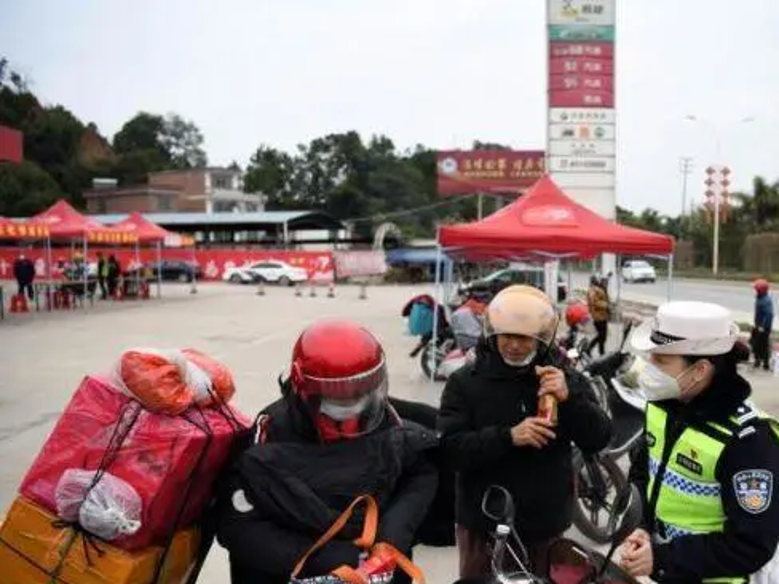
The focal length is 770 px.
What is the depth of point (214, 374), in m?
1.941
